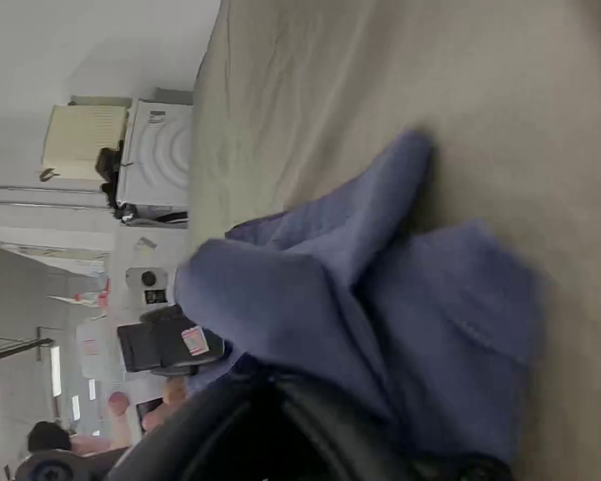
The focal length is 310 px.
the surface at (x=100, y=228) distance from lens: 1.89 metres
the surface at (x=299, y=395) distance to camera: 0.08 metres
closest between the surface at (x=37, y=289) and the surface at (x=216, y=113): The surface at (x=216, y=113)
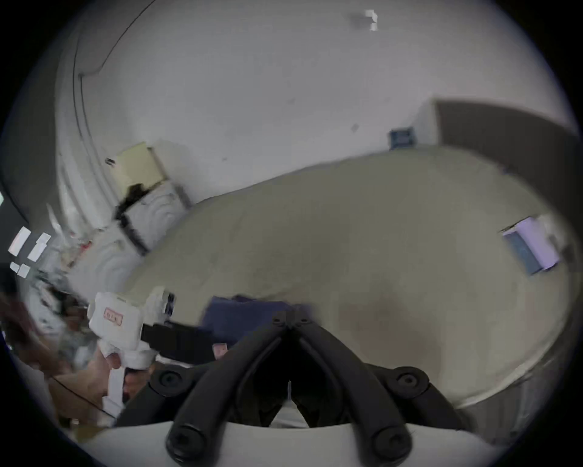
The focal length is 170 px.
the surface at (x=404, y=295) distance from lens: 0.23 metres
the surface at (x=361, y=94) distance to camera: 0.76 metres
closest between the surface at (x=176, y=126) and the surface at (x=343, y=205): The surface at (x=343, y=205)
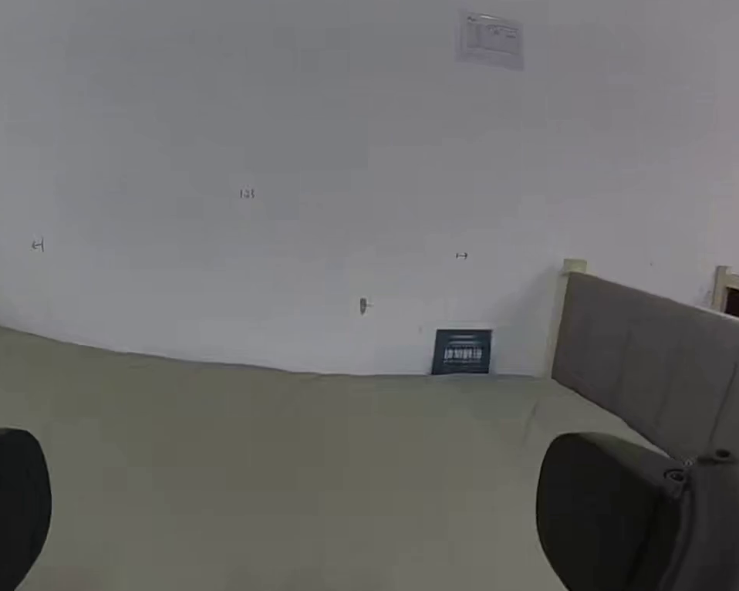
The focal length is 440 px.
the surface at (x=356, y=260) distance from lens: 1.19 metres
the surface at (x=397, y=41) distance to camera: 1.08 metres
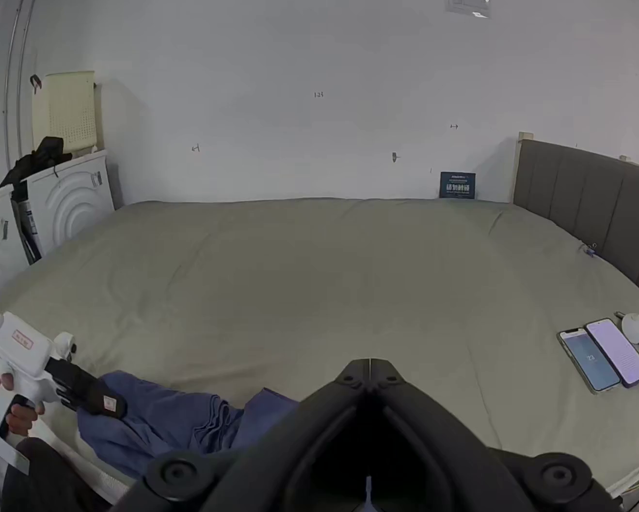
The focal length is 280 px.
the surface at (x=226, y=98) distance from lens: 1.12 metres
the surface at (x=254, y=55) distance to camera: 1.02 metres
